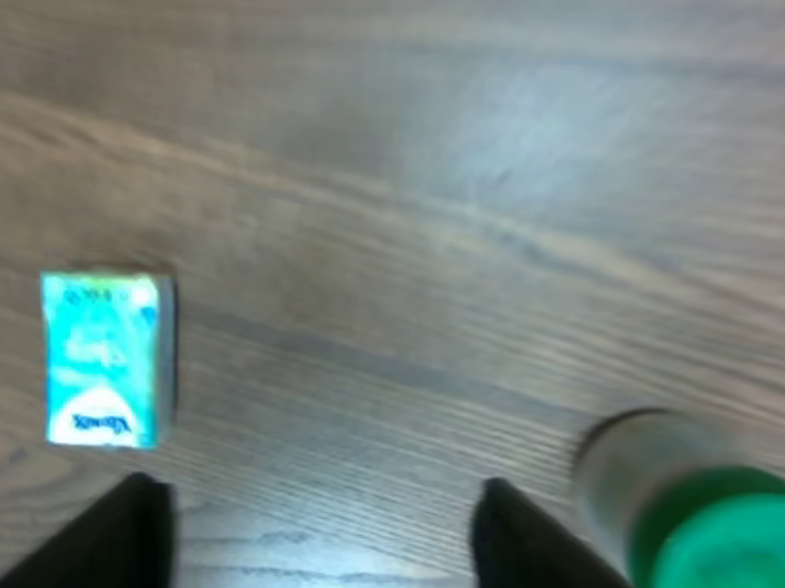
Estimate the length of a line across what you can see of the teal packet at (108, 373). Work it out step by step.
Physical size: about 7.1 cm
Opposite edges: (108, 273), (108, 445)
Size in the image = 445 - 273 = 172 px
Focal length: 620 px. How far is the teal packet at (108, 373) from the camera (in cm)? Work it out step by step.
Depth = focal length * physical size / size in the image = 620 * 7.1 / 172 = 25.6 cm
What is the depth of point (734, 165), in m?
0.253
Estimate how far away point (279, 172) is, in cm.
27.1
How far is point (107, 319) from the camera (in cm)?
24.9
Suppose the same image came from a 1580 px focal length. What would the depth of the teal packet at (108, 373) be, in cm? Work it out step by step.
Depth = focal length * physical size / size in the image = 1580 * 7.1 / 172 = 65.2 cm
